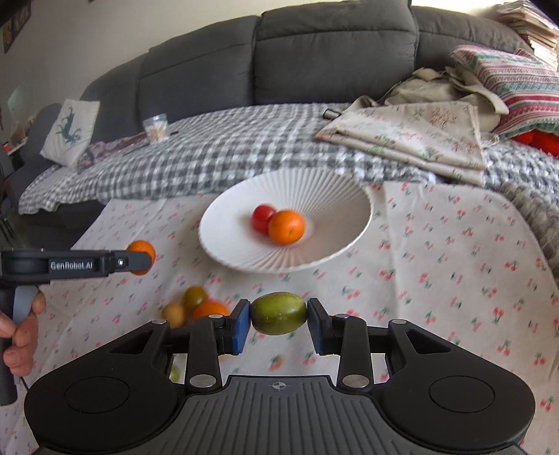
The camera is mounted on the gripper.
Weighing the spot at pixel (111, 173) against the spot at pixel (486, 301) for camera distance, the nearer is the spot at pixel (486, 301).
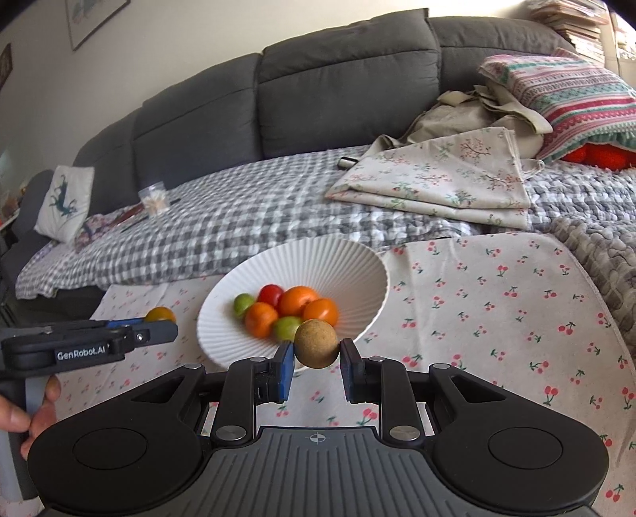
Weighing the spot at pixel (254, 331) against the spot at pixel (83, 160) for camera distance, the nearer is the spot at pixel (254, 331).
